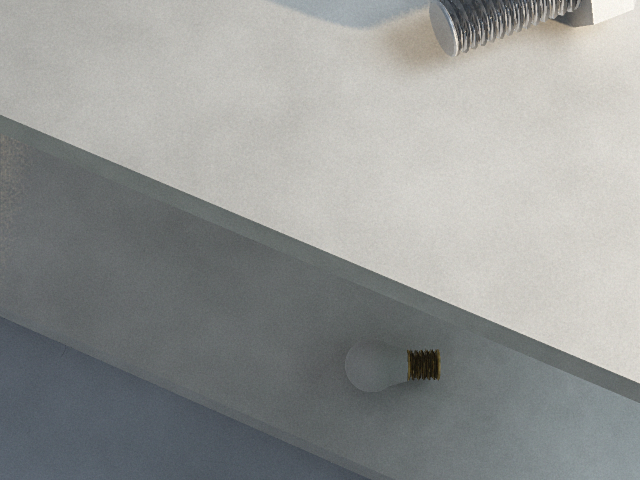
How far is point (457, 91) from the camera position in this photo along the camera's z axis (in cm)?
54.2

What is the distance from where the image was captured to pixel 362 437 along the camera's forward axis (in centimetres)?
71.0

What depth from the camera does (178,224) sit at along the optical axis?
0.75 m

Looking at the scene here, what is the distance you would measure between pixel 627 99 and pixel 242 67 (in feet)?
0.41

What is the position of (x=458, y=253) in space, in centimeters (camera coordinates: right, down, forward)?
(4.3, 0.4, 51.9)

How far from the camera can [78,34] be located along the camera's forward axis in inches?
21.56

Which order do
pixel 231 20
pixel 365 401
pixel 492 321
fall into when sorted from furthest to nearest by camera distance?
pixel 365 401
pixel 231 20
pixel 492 321

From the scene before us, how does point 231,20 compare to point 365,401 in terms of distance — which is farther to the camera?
point 365,401

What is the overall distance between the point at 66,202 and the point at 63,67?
21.5cm

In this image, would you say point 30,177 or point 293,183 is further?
point 30,177

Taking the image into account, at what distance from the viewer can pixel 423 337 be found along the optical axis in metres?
0.73

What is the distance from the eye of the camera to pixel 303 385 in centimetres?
71.9

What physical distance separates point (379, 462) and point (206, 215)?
0.686 ft

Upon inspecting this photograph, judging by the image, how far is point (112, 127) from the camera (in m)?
0.53

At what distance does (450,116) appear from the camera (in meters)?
0.54

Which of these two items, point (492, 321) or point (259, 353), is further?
point (259, 353)

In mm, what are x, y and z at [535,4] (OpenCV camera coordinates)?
(69, -75, 531)

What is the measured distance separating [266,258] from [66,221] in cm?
9.2

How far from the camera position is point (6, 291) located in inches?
28.89

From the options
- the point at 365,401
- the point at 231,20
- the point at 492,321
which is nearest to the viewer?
the point at 492,321

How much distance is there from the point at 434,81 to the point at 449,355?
21.0 centimetres

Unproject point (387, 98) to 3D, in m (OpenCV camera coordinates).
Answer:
(0.022, -0.046, 0.540)

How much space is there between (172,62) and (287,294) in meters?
0.21
